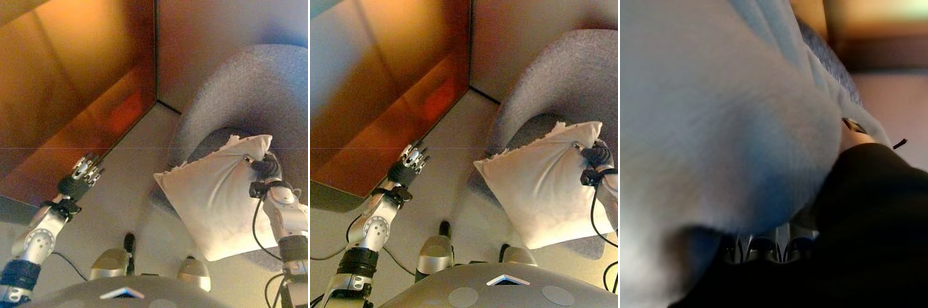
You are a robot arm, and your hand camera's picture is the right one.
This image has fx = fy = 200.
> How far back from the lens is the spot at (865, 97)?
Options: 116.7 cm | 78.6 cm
78.6 cm
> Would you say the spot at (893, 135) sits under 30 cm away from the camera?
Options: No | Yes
No
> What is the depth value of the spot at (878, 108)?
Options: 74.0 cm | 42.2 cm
74.0 cm
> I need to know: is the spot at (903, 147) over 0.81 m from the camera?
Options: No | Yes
No
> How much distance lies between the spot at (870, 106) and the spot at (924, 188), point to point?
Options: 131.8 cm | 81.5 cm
81.5 cm
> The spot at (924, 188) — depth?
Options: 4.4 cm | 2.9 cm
4.4 cm
